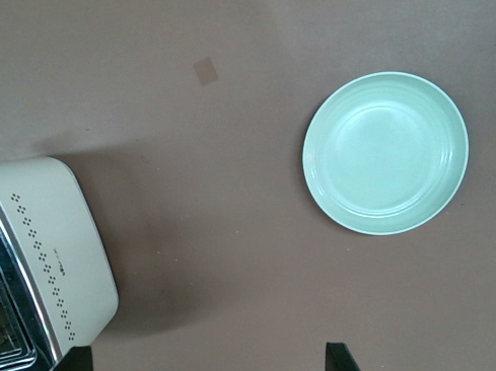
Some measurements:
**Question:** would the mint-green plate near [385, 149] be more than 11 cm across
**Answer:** yes

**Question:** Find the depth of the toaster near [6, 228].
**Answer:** 37.0 cm

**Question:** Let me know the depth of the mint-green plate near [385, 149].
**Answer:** 49.5 cm

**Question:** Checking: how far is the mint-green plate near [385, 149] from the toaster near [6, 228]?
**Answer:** 43.6 cm

